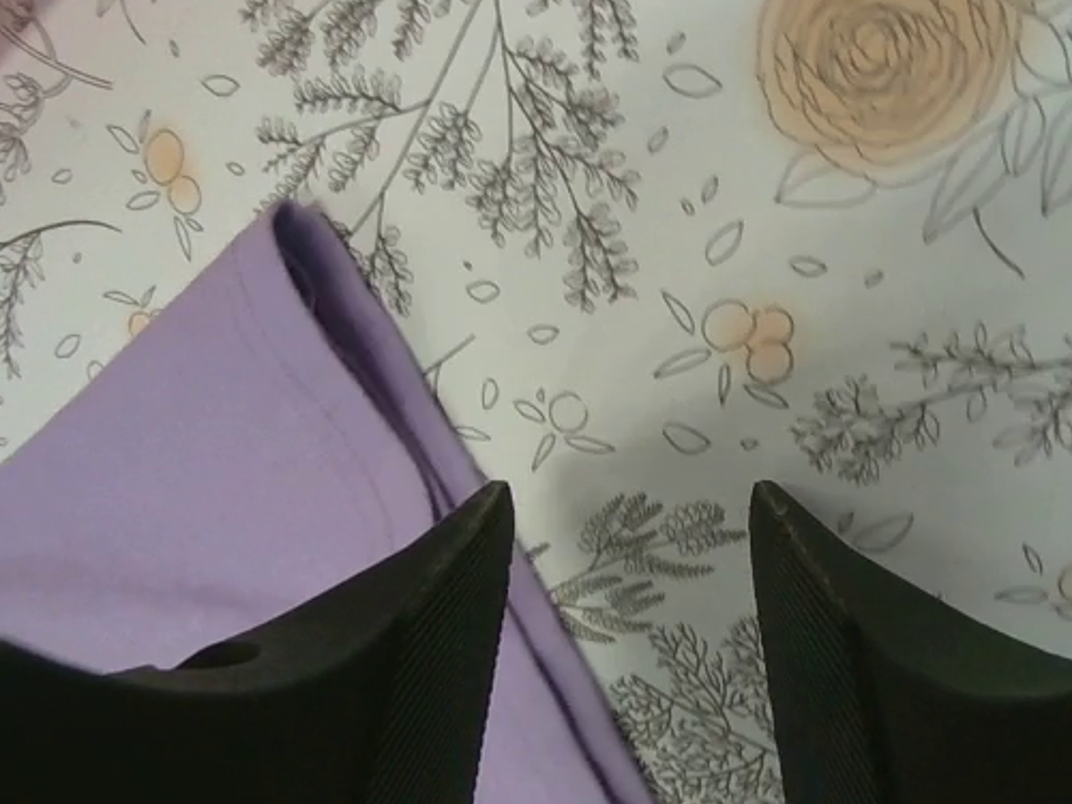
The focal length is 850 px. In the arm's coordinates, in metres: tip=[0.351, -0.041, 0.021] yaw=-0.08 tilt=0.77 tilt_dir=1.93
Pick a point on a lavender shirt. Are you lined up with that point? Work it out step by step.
Lavender shirt: at (262, 447)
Where the gripper would land if lowered straight down: (652, 484)
Offset right in the picture ≈ -0.097 m
Offset up in the picture ≈ -0.003 m
Picture right, in the arm's axes = (cos(yaw), sin(yaw)) = (cos(-0.08), sin(-0.08)) = (0.997, -0.080)
Picture up, in the arm's axes = (-sin(yaw), cos(yaw)) = (0.080, 0.997)
Move = offset right × picture right + offset up × picture up = -0.097 × (0.997, -0.080) + (-0.003) × (0.080, 0.997) = (-0.097, 0.005) m
Goal = tip + move = (0.351, -0.041) + (-0.097, 0.005) = (0.254, -0.036) m
Distance to move = √((-0.097)² + 0.005²) = 0.097 m
Lined up (within 0.02 m)? 0.097 ≥ 0.02, so no
